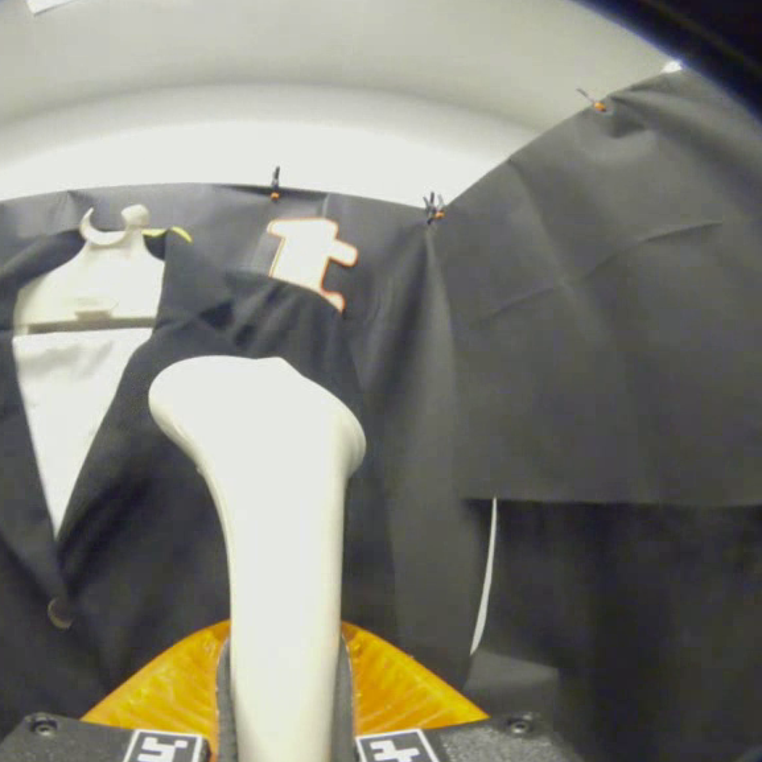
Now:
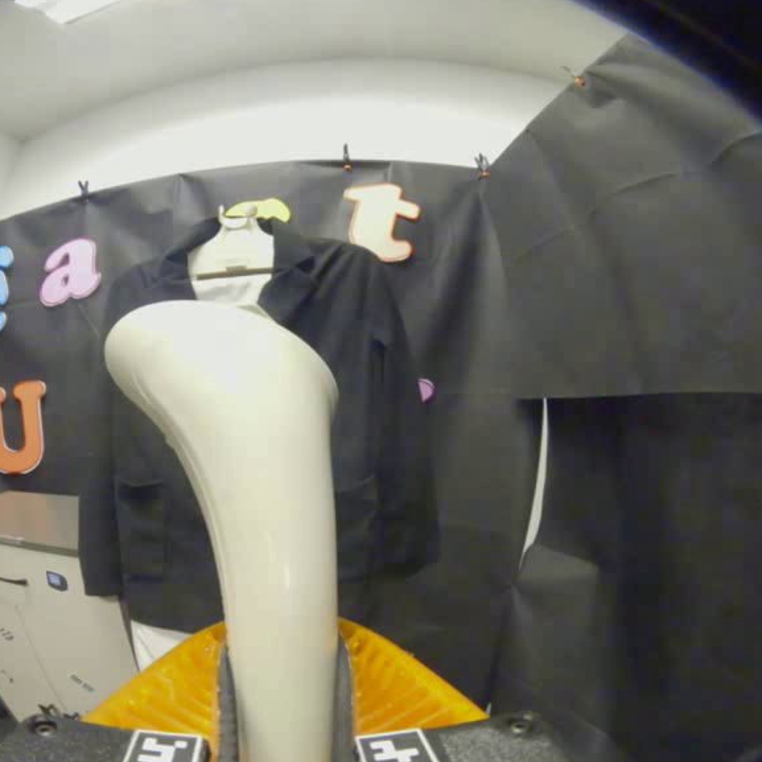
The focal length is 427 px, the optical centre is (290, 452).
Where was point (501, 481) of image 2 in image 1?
[442, 596]
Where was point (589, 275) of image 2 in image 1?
[591, 346]
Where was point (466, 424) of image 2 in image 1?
[402, 521]
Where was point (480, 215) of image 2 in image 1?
[425, 267]
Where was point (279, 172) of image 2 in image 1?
[189, 196]
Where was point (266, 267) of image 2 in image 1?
[144, 316]
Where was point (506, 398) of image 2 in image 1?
[449, 495]
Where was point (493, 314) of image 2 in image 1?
[435, 391]
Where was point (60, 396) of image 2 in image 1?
out of view
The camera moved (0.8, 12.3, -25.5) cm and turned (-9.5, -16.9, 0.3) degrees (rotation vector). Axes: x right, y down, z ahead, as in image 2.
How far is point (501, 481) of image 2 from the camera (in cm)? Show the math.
Same point in image 1: (442, 596)
Lens distortion: too large to triangulate
Depth ≈ 93.9 cm
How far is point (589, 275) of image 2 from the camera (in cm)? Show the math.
Same point in image 1: (591, 346)
Lens distortion: too large to triangulate
Depth ≈ 55.3 cm
